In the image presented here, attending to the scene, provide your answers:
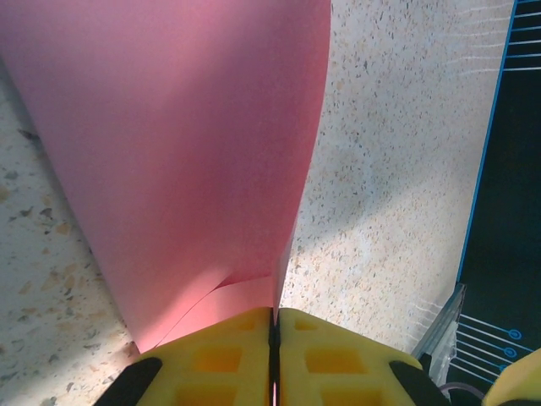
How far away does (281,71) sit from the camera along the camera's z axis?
0.403 ft

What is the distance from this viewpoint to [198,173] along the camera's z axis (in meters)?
0.10

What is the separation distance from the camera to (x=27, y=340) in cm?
7.6

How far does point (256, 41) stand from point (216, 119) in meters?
0.03

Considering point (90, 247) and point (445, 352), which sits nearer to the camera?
point (90, 247)

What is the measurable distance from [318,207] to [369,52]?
0.09m

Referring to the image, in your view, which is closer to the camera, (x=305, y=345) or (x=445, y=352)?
(x=305, y=345)

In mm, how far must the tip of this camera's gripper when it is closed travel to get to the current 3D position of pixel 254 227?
45

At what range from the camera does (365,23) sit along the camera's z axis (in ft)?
0.53

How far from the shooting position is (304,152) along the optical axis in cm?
14.4

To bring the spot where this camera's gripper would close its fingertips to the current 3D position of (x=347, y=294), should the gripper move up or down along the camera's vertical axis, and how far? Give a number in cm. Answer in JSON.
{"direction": "down", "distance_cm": 2.5}

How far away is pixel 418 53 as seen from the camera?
0.22 meters

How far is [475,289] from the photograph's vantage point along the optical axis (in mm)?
591

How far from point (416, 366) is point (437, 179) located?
11.61 inches

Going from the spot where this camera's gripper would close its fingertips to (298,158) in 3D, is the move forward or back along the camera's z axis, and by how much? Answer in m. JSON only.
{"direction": "forward", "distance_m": 0.049}

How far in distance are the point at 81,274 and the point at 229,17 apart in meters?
0.09

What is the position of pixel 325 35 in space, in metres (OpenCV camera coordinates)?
(0.023, -0.070, 0.137)

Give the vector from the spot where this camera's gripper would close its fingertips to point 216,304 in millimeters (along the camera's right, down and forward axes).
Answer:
(-21, 4, 29)

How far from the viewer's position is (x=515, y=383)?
103 mm

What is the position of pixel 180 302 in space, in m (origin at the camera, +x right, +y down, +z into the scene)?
(-0.030, 0.033, 0.109)

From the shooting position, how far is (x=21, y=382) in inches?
3.04

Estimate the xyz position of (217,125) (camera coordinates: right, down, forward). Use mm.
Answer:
(-17, -25, 106)

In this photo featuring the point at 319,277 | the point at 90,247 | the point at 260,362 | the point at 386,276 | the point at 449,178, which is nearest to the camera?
the point at 260,362

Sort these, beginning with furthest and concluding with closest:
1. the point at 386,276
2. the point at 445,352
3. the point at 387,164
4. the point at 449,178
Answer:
the point at 445,352 → the point at 449,178 → the point at 386,276 → the point at 387,164

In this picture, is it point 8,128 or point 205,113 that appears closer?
point 8,128

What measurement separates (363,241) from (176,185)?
147mm
